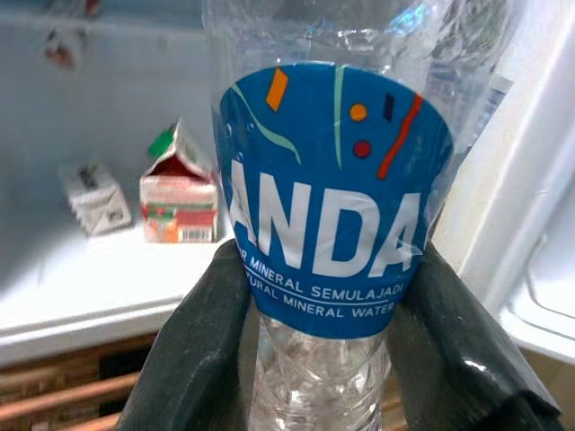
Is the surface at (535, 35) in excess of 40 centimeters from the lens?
No.

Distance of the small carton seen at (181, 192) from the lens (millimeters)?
333 millimeters.

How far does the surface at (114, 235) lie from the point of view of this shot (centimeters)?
36.2 centimeters.

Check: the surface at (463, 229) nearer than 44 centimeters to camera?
Yes.

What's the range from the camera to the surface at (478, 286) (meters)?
0.271 meters.

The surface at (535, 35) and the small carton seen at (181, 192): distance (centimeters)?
28.5 centimeters.

